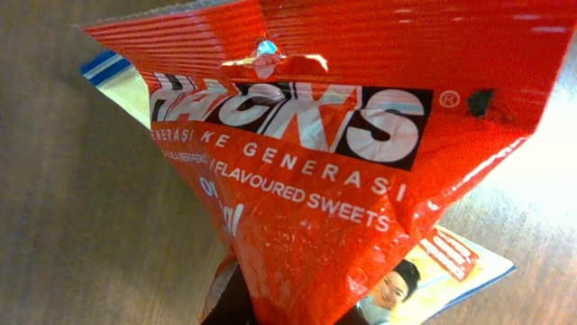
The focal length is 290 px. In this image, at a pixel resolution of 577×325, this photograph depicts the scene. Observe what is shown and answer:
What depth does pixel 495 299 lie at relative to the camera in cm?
21.5

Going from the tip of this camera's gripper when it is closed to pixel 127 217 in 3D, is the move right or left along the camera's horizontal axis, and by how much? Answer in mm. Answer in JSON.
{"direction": "left", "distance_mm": 99}

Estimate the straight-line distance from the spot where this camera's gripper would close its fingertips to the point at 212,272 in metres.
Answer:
0.115

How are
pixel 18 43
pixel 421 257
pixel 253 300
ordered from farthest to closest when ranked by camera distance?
1. pixel 18 43
2. pixel 421 257
3. pixel 253 300

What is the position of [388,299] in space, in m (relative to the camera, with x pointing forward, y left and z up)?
(0.143, -0.050, -0.068)

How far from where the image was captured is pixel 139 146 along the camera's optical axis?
0.178 meters

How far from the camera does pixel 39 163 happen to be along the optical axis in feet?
0.572

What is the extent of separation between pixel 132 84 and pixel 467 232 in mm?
240

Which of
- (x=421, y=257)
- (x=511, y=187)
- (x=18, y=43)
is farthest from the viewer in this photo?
(x=511, y=187)

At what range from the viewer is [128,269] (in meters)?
0.187

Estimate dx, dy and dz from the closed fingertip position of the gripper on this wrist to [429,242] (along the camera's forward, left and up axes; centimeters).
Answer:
(4.9, -7.1, -0.5)

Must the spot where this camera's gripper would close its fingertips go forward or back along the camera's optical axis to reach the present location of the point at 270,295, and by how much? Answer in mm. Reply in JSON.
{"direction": "back", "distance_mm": 33}

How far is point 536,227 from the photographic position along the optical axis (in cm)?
21.1

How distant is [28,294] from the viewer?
184mm

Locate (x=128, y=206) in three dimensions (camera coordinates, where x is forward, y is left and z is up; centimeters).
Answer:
(18.2, 9.8, -2.8)

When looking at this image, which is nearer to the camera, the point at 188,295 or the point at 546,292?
the point at 188,295

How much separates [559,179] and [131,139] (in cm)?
29.3

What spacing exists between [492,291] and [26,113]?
33.2 cm

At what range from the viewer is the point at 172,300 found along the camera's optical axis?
19.2 cm

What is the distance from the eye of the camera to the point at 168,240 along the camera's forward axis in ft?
0.613

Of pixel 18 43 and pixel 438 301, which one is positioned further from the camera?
pixel 18 43

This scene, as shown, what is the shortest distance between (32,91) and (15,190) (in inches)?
2.40

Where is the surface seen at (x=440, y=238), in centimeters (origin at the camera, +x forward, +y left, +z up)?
(14.6, -7.8, -3.9)

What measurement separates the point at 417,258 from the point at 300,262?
0.342 ft

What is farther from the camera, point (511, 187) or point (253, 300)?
point (511, 187)

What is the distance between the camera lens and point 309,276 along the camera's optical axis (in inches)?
2.38

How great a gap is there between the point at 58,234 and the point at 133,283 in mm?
56
